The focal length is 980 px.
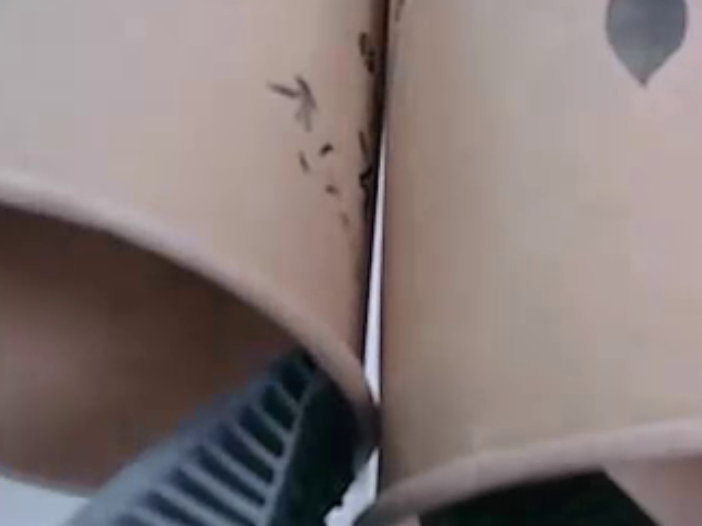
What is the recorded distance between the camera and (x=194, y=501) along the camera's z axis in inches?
3.92

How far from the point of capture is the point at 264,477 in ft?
0.343

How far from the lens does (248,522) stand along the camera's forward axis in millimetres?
99

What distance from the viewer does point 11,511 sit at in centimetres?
28.7
